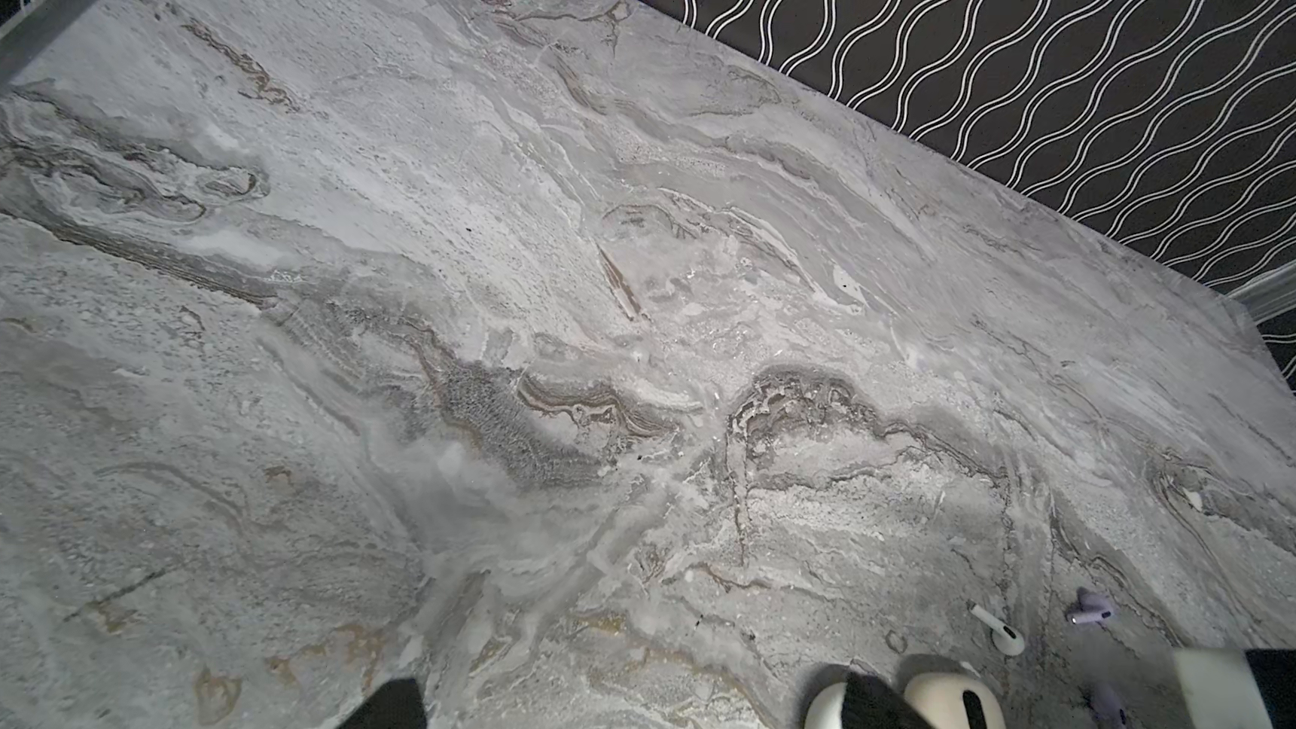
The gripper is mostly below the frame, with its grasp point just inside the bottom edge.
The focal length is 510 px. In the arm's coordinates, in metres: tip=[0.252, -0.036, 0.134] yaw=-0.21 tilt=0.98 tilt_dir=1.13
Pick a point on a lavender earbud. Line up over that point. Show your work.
Lavender earbud: pixel (1091, 608)
Where the gripper would land: (527, 707)
Error right in the picture ≈ 0.354 m
Error up in the picture ≈ 0.049 m
Picture right, in the arm's axes = (cos(yaw), sin(yaw)) = (cos(-0.21), sin(-0.21)) = (0.978, -0.208)
Picture up, in the arm's axes = (-sin(yaw), cos(yaw)) = (0.208, 0.978)
Move = error right * picture right + error up * picture up = 0.354 * (0.978, -0.208) + 0.049 * (0.208, 0.978) = (0.356, -0.026) m
Target = tip + move = (0.252, -0.036) + (0.356, -0.026) = (0.608, -0.062) m
Distance to move = sqrt(0.356^2 + (-0.026)^2) = 0.357 m
Lined up already (within 0.02 m)? 0.357 >= 0.02, so no
